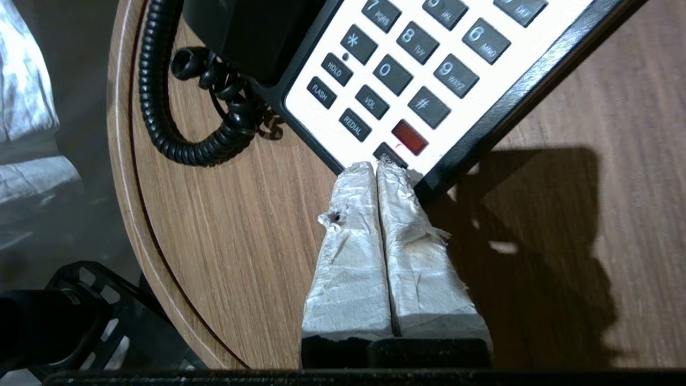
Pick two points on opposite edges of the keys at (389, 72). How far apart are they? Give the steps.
Real span ~ 1.4 cm
Opposite edges: (380, 63), (405, 86)
Span in the image = sqrt((405 - 380)**2 + (86 - 63)**2) = 34 px
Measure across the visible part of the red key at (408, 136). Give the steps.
Real span ~ 1.5 cm
Opposite edges: (396, 125), (423, 150)
Span in the image = sqrt((423 - 396)**2 + (150 - 125)**2) = 37 px
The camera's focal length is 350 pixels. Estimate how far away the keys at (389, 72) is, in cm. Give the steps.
Distance = focal length * real span / span in the image = 350 * 1.4 / 34 = 14.4 cm
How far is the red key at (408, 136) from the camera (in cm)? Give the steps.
Distance = focal length * real span / span in the image = 350 * 1.5 / 37 = 14.2 cm
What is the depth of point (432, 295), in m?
0.073
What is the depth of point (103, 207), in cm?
51.0
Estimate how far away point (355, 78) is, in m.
0.148
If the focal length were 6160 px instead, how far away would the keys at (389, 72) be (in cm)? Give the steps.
Distance = focal length * real span / span in the image = 6160 * 1.4 / 34 = 253.6 cm
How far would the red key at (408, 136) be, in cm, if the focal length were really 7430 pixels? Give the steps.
Distance = focal length * real span / span in the image = 7430 * 1.5 / 37 = 301.2 cm
